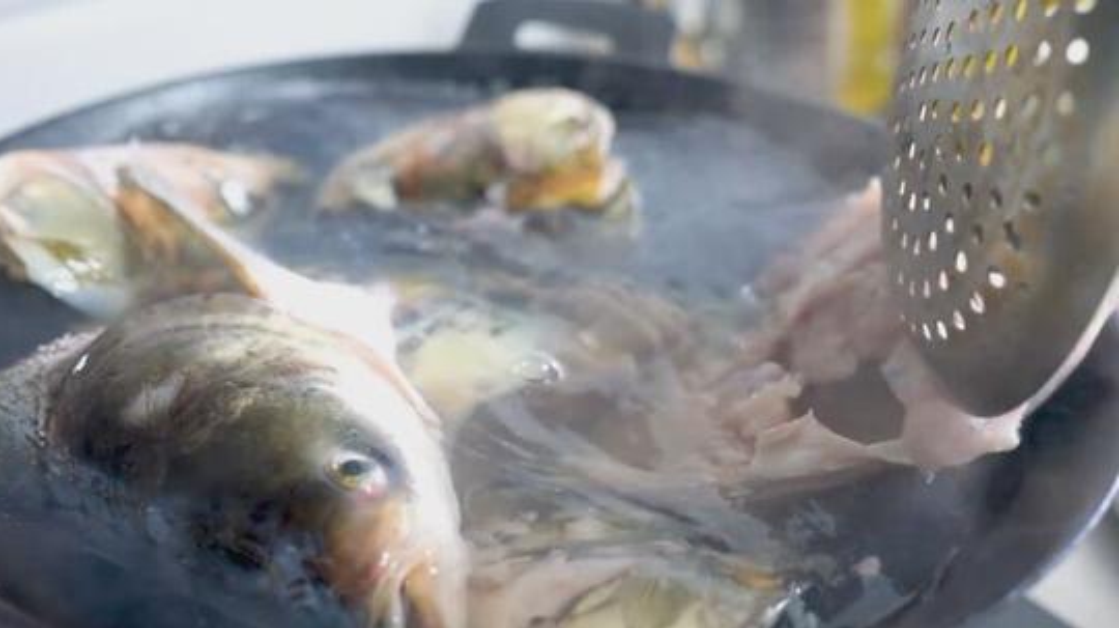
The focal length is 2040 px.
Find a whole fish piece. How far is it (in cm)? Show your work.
Pixel: (251, 452)
Edges: (36, 357), (463, 544)
Apparent size = sqrt((463 - 36)**2 + (544 - 357)**2) = 466 px
Real size ~ 13.0 cm
Distance from the camera = focal length * real size / apparent size = 2040 * 13.0 / 466 = 56.9 cm
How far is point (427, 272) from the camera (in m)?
0.73
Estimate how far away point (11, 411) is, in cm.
62.4
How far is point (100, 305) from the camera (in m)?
0.69
